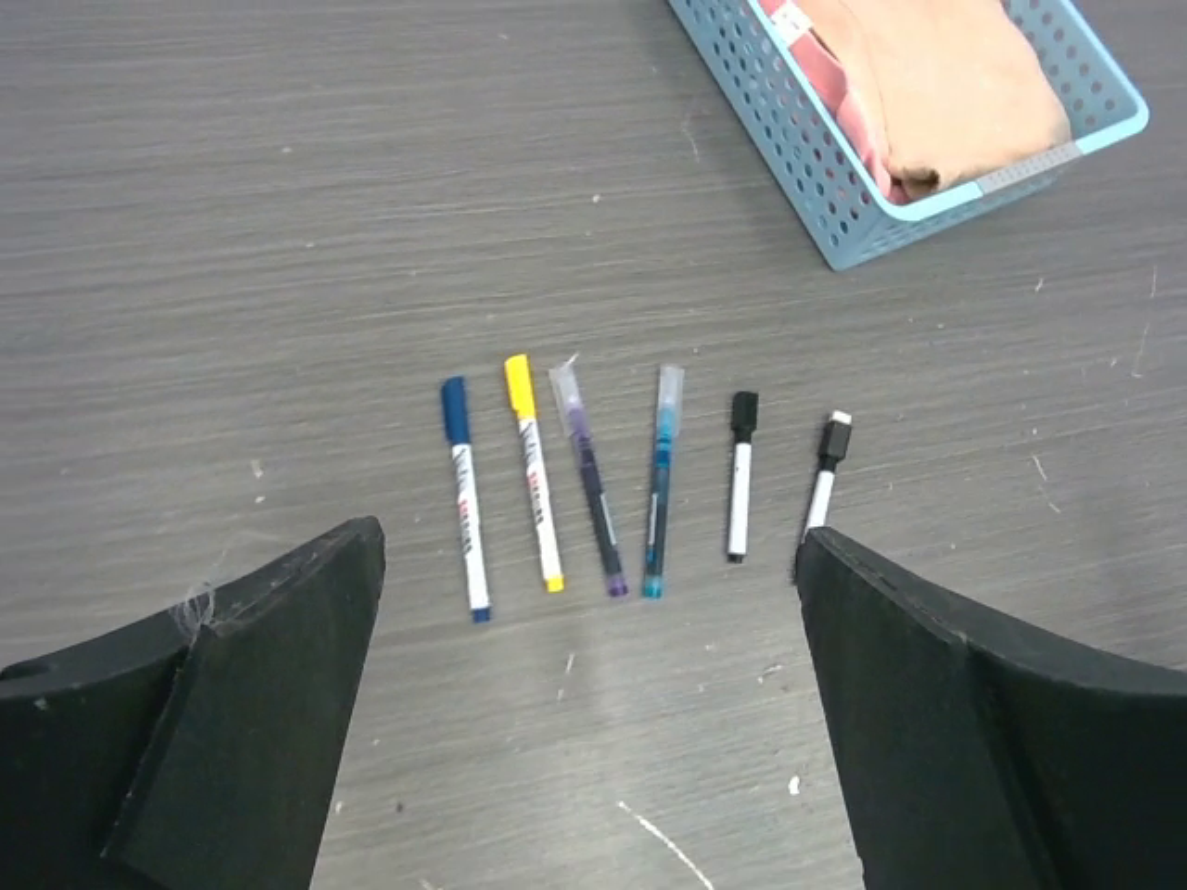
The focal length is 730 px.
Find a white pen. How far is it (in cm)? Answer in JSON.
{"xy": [522, 394], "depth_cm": 42.4}
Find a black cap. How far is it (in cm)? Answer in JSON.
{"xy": [744, 421], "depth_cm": 43.6}
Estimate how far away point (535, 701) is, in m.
0.39
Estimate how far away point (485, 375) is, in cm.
43.6
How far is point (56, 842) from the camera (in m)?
0.06
